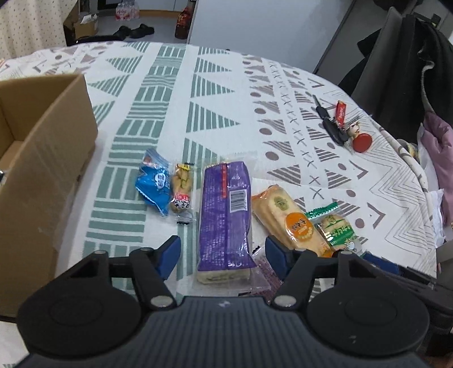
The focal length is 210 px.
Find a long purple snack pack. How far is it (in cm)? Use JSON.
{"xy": [227, 192], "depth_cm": 18.7}
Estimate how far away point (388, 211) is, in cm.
26.5
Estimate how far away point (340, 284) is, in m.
0.062
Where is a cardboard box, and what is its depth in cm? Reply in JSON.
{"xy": [47, 123], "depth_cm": 10.5}
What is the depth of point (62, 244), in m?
0.147
